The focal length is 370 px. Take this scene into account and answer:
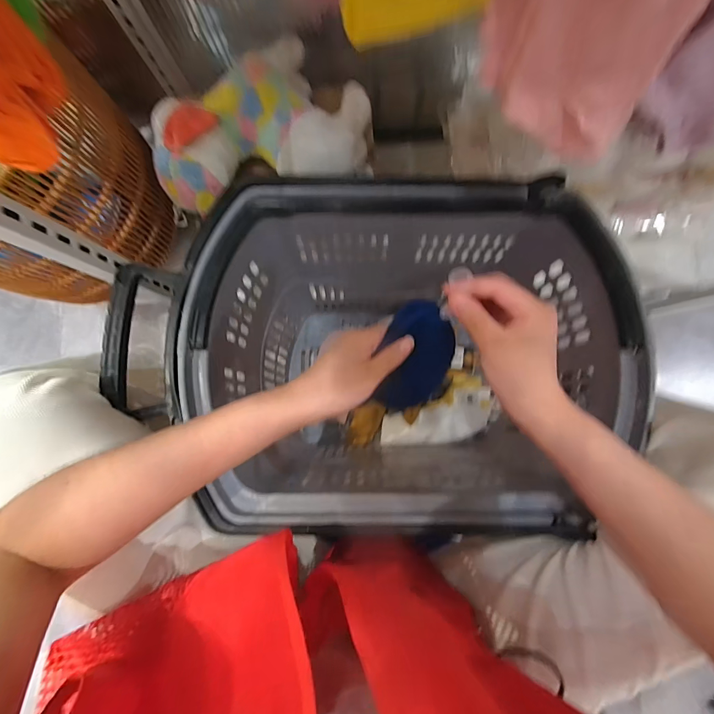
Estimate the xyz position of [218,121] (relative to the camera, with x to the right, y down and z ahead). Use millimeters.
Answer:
(-173, -293, 455)

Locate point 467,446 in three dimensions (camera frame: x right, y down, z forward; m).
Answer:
(0.203, 0.164, 0.669)

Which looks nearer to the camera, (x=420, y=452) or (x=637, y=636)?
(x=637, y=636)

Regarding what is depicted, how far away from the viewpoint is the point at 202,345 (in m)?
0.388

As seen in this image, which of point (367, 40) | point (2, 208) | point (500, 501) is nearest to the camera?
point (367, 40)

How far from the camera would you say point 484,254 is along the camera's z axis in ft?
1.644

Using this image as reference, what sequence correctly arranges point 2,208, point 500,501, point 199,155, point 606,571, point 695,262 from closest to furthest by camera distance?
point 2,208 < point 606,571 < point 500,501 < point 199,155 < point 695,262

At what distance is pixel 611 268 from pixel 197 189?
49.9 centimetres

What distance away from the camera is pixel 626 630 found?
0.291 m

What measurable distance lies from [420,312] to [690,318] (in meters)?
0.804

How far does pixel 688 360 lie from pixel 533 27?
0.857 meters

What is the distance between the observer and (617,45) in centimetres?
19.6

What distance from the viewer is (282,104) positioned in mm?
445

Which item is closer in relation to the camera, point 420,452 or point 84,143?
point 84,143

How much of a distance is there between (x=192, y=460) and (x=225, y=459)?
0.023 meters

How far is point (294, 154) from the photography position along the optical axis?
1.460ft

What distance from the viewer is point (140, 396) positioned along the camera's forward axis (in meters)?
0.417

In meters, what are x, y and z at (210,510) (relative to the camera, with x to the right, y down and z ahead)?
(-0.141, 0.147, 0.350)

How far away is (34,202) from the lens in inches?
14.28

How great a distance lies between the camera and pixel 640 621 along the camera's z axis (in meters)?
0.286

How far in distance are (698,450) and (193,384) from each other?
471 millimetres

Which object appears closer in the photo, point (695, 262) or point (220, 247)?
point (220, 247)

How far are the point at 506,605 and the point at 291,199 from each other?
468 millimetres
